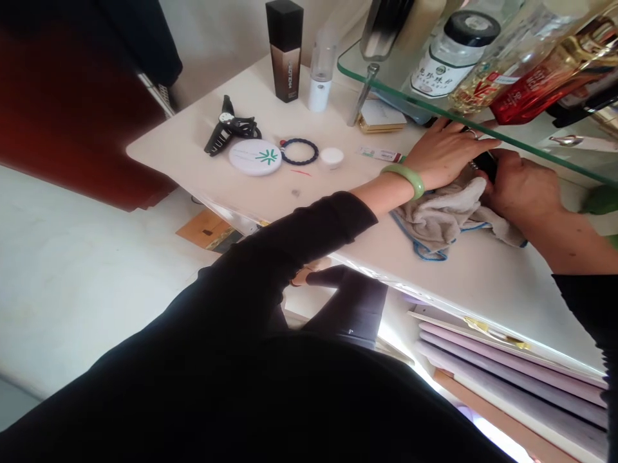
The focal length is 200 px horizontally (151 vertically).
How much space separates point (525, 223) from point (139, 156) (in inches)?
21.86

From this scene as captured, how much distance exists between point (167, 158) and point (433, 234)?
41.4cm

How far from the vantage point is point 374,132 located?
1.118ft

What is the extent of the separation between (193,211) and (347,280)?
97.6 centimetres

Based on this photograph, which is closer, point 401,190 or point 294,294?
point 401,190

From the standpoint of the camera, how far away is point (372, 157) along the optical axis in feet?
1.085

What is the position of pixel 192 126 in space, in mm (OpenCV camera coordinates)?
(-181, -216, 317)

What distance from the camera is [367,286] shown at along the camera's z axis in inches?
21.10

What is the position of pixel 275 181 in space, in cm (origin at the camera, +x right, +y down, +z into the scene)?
(-5.0, -9.9, 30.1)

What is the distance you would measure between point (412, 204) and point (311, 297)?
2.598 feet

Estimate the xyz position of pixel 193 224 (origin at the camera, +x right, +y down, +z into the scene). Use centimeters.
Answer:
(-44.3, -3.5, 77.5)

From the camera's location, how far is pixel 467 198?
0.872 feet

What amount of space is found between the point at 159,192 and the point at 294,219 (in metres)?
1.111

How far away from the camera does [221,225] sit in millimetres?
788

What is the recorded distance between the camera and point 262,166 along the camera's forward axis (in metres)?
0.288

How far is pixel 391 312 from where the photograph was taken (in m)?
0.980

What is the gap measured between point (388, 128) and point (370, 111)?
0.157ft

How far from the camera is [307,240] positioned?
0.749ft

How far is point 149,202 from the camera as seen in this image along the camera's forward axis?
0.959m
